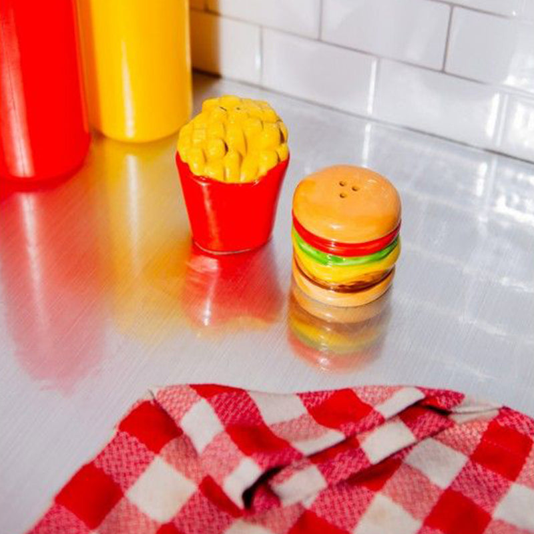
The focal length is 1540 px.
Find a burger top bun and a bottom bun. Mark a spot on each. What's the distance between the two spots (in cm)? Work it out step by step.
Burger top bun: pixel (346, 205), depth ≈ 77.6 cm
Bottom bun: pixel (341, 296), depth ≈ 80.5 cm
Offset in the image plane ≈ 4.6 cm
Depth offset = 80.5 − 77.6 = 2.9 cm
Distance = √(offset in the image plane² + depth offset²) = √(4.6² + 2.9²) = 5.4 cm
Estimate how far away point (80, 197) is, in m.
0.90
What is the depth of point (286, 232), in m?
0.87
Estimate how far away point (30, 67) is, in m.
0.85
